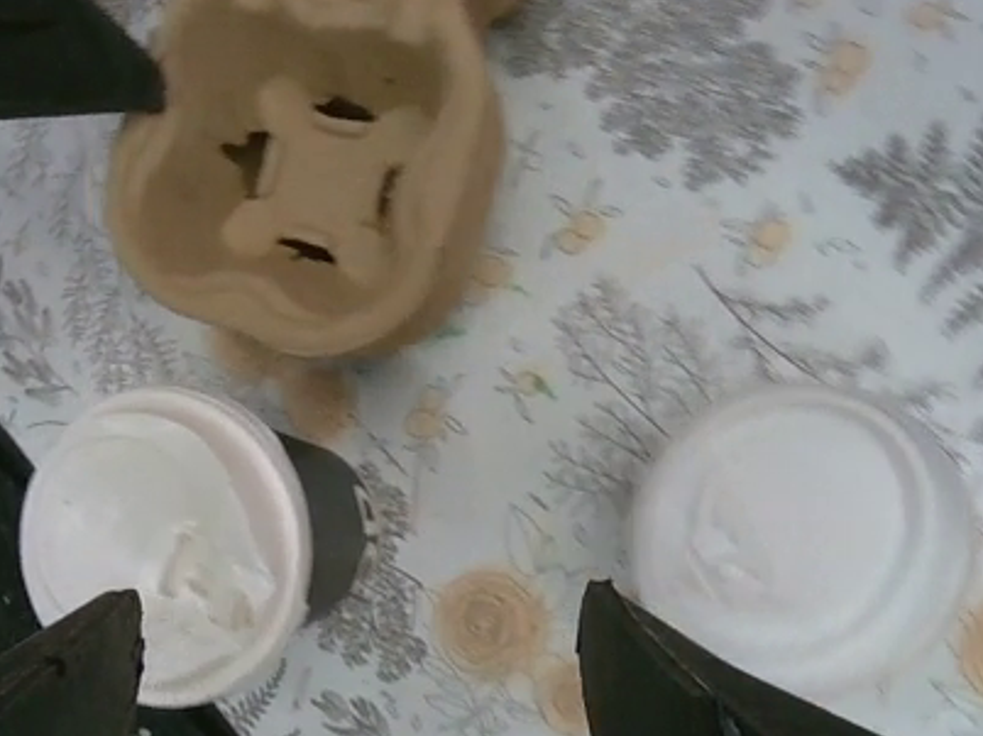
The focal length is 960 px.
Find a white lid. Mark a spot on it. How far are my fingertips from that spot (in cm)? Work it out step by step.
Where the fingertips would meet: at (358, 616), depth ≈ 14.9 cm
White lid: at (803, 524), depth ≈ 28.1 cm
Ahead = object depth - fingertip depth = 28.1 - 14.9 = 13.2 cm
Right of the fingertips ≈ 13.0 cm
Down from the fingertips ≈ -1.0 cm
Distance = √(ahead² + right² + down²) = √(13.2² + 13.0² + (-1.0)²) = 18.6 cm
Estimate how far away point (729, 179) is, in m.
0.32
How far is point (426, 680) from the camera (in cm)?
35.8
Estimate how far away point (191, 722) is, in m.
0.40
